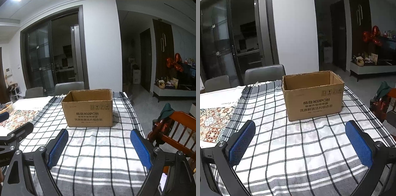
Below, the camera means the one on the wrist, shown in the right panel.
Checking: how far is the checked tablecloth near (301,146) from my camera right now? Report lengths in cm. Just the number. 33.6
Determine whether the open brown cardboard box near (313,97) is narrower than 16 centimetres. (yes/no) No
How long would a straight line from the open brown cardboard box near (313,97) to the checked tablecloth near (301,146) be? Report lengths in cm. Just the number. 18.2
